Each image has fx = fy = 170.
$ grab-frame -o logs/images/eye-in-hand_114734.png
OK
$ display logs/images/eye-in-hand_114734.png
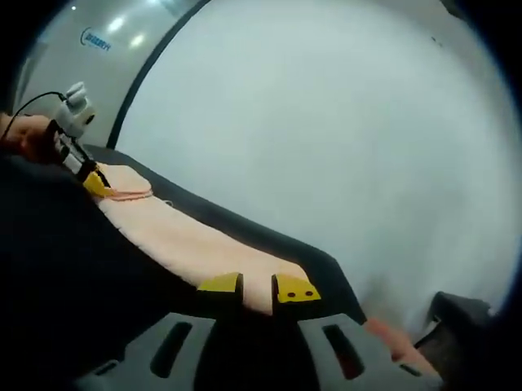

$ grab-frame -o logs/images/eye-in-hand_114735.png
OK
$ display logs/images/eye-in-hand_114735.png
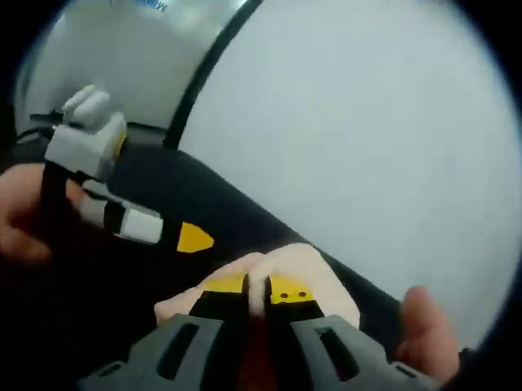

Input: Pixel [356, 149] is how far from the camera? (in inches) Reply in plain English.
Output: The distance between the lens and pixel [356, 149] is 15 in.
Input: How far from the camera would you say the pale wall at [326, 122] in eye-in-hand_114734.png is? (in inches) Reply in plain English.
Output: Seen from the camera, the pale wall at [326, 122] in eye-in-hand_114734.png lies at a depth of 19 in.
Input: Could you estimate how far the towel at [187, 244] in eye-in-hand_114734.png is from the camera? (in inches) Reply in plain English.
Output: The towel at [187, 244] in eye-in-hand_114734.png lies at roughly 9 in from the camera.
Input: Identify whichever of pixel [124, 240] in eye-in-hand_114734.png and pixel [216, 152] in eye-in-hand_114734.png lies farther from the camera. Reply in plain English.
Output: Comparing pixel [216, 152] in eye-in-hand_114734.png and pixel [124, 240] in eye-in-hand_114734.png, the more distant object is pixel [216, 152] in eye-in-hand_114734.png.
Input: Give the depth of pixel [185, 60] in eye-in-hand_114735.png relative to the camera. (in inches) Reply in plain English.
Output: Pixel [185, 60] in eye-in-hand_114735.png is at a depth of 19 in.
